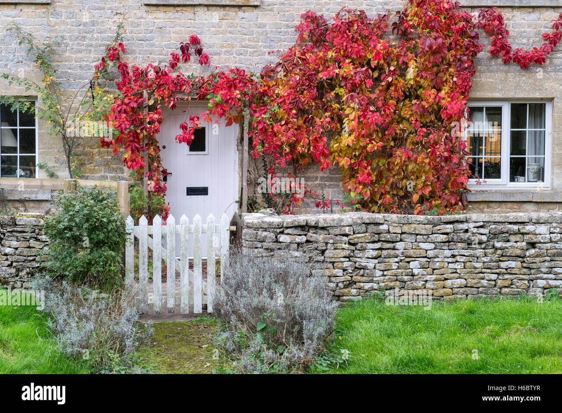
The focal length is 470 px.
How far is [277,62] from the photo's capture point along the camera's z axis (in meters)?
7.24

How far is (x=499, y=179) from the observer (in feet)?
25.2

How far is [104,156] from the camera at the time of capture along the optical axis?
7.33 m

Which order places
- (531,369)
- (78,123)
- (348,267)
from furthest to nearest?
(78,123) → (348,267) → (531,369)

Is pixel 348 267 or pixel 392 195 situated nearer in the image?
pixel 348 267

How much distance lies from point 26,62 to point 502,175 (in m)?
7.65

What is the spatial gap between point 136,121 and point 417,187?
434cm

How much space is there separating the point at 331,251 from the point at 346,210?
238cm

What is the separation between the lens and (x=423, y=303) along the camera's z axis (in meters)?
5.09

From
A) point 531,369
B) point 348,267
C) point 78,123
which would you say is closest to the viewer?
point 531,369

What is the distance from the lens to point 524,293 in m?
5.25

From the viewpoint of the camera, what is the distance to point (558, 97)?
7.47 metres

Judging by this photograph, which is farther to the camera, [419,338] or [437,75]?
[437,75]

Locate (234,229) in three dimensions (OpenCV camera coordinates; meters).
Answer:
(-0.53, 0.27, 5.45)

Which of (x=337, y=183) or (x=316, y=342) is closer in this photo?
(x=316, y=342)

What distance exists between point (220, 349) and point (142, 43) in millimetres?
5096

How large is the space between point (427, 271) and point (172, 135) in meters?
4.41

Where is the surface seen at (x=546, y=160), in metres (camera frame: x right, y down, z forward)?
(4.28, -0.74, 7.64)

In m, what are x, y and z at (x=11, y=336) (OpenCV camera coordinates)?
(-2.34, 1.13, 4.11)

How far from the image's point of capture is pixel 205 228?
17.1ft

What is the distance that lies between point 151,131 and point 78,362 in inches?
158

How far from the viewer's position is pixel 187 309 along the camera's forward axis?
5.12 metres

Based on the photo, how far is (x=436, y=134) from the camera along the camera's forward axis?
7.16 meters
